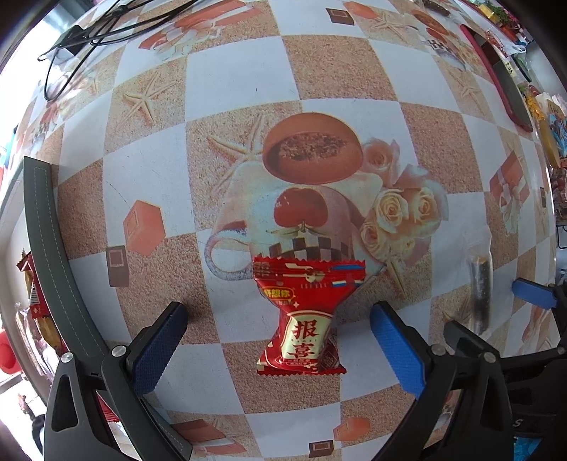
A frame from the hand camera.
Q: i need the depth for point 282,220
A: around 0.107 m
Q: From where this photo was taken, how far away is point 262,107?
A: around 0.103 m
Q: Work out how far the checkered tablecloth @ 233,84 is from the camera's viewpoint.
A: around 0.101 m
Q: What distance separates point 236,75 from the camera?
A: around 0.101 m
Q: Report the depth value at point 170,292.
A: around 0.109 m
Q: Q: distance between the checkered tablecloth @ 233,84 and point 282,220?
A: around 0.086 m
